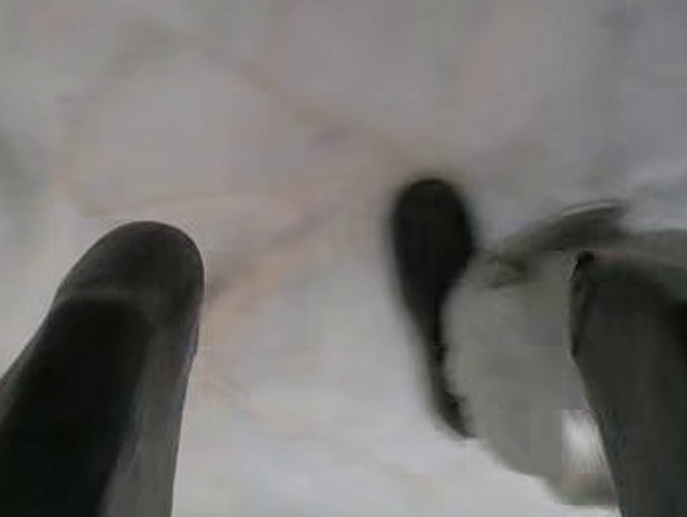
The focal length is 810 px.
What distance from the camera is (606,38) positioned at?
0.606 m

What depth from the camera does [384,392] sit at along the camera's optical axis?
653mm

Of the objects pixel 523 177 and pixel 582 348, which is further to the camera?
pixel 523 177

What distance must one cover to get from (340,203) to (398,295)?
3.33 inches

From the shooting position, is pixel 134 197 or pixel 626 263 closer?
pixel 626 263

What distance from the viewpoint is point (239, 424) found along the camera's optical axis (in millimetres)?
665

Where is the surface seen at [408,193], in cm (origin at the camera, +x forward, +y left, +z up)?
(62.6, -5.0, 5.0)

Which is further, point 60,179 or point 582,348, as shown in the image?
point 60,179

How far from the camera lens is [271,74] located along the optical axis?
0.622 m

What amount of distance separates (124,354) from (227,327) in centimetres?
59.3

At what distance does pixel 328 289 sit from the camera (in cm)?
64.4

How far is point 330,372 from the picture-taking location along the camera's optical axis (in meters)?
0.654

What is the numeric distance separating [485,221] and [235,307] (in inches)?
8.20

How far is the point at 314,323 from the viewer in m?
0.649

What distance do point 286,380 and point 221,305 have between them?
0.080m

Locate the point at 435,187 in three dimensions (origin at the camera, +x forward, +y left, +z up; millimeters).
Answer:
(623, -71, 55)

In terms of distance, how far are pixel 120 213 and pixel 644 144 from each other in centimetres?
41.0

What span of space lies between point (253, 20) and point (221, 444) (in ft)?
1.115

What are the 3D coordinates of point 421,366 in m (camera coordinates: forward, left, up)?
(0.647, -0.061, -0.084)

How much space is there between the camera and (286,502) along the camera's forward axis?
2.206 ft

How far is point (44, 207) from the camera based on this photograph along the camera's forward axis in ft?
2.116
